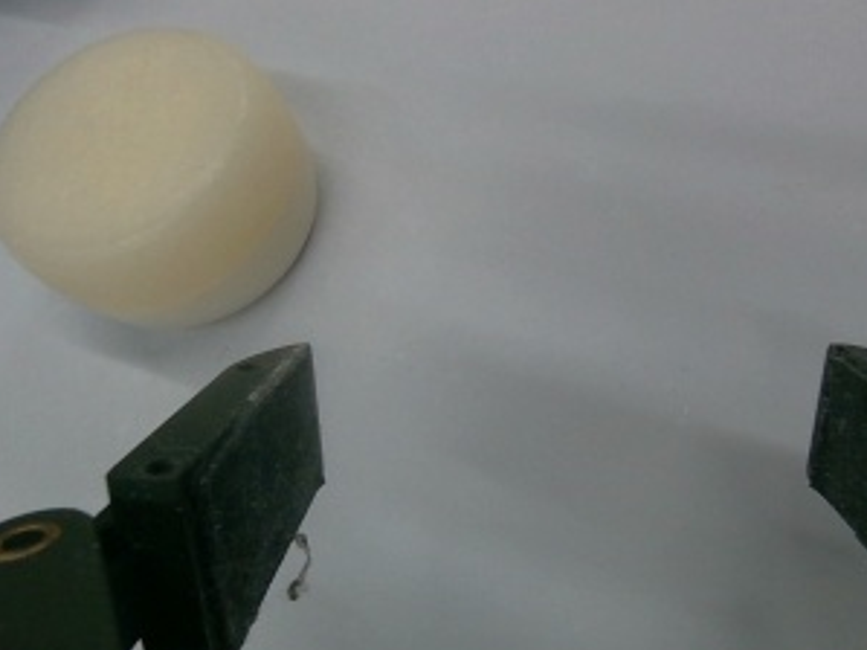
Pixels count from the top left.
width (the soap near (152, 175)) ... 6.7 cm
